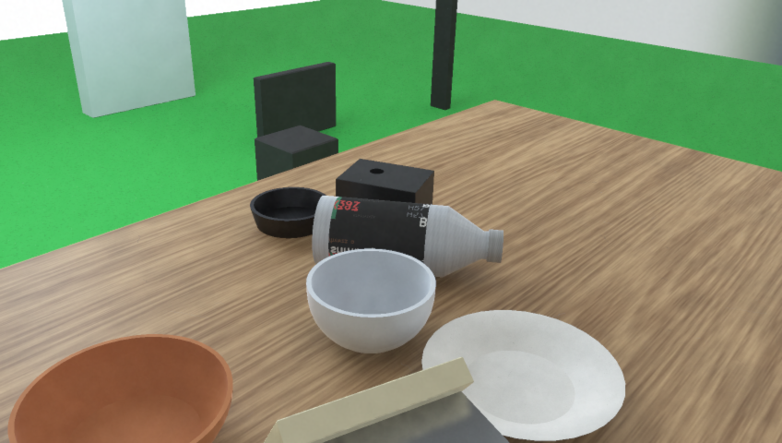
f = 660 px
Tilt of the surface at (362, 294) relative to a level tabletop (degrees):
53
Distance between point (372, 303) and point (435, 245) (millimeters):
75
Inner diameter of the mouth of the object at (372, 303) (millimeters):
94
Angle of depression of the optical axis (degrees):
27
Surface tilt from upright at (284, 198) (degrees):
14
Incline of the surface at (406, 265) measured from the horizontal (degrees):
88
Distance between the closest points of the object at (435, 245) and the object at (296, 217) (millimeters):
24
